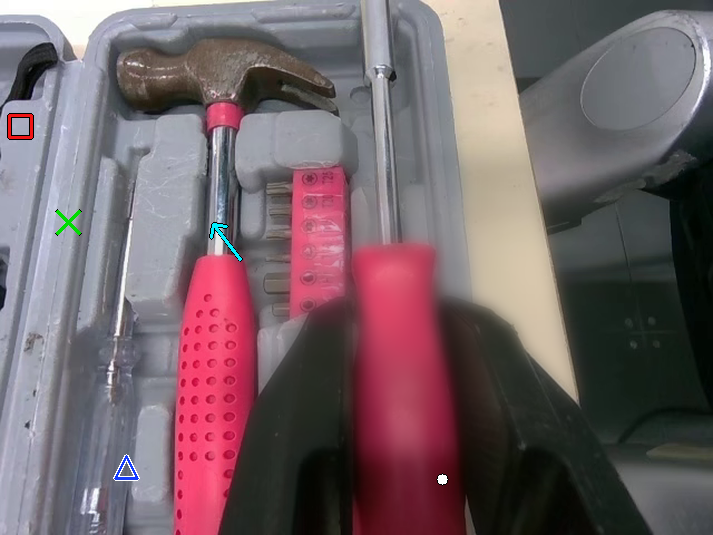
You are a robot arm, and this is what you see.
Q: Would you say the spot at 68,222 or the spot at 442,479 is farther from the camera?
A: the spot at 68,222
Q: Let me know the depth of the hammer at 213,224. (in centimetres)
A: 13.0 centimetres
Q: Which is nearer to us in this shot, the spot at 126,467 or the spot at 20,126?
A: the spot at 126,467
